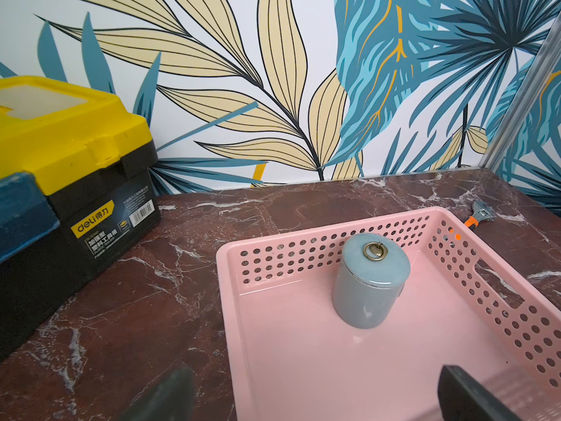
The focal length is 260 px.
For alignment with the grey-blue tea canister, would you move the gripper left or right? Answer: right
I need to line up with the pink basket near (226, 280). How far sideways? Answer: 8.9 centimeters left
would 9 centimeters of forward travel leave the gripper short of the pink basket Answer: yes
What forward advance puts the fingertips level with the grey-blue tea canister? Answer: about 16.1 centimeters
